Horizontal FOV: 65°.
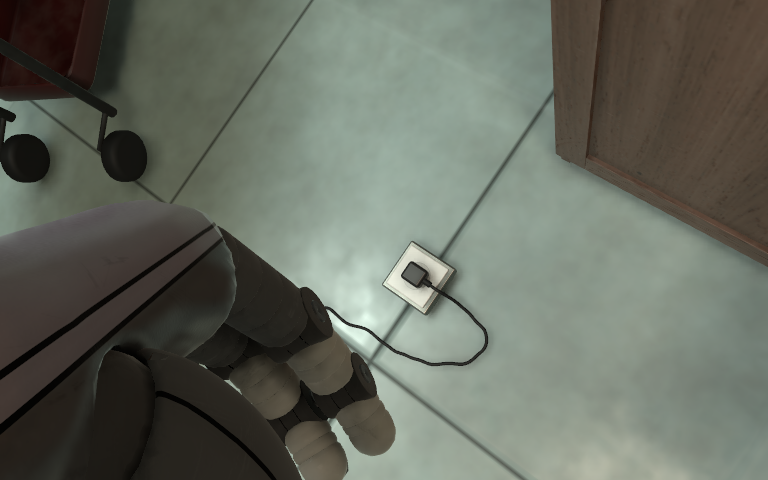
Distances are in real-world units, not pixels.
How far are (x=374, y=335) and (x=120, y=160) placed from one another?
646 millimetres

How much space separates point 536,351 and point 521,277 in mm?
129

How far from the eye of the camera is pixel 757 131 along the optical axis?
0.602 m

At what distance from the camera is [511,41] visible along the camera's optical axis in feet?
3.792

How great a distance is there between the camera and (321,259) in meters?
1.166

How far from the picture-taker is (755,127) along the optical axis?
23.52 inches

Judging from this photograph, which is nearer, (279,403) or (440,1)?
(279,403)

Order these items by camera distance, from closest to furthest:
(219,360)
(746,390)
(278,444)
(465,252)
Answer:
(278,444) → (219,360) → (746,390) → (465,252)

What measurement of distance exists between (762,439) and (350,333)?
67.6cm

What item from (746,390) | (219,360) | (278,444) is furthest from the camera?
(746,390)

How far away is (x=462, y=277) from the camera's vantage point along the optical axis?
1081mm

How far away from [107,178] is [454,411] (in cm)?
92.1

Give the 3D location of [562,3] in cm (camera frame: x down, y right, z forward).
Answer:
(-23.4, 17.6, 59.5)

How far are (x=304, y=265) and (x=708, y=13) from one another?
83.4 cm

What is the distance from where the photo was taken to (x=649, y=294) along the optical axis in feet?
3.242

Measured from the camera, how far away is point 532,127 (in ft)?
3.630

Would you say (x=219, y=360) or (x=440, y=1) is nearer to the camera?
(x=219, y=360)

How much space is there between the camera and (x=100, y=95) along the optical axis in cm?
141.8

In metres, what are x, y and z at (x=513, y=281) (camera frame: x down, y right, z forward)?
(0.073, 0.227, 1.054)

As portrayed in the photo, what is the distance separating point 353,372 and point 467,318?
91.4 cm

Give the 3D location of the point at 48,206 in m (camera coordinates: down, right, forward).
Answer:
(-0.077, -0.774, 1.387)

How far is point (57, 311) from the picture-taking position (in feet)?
0.220

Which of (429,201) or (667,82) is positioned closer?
(667,82)
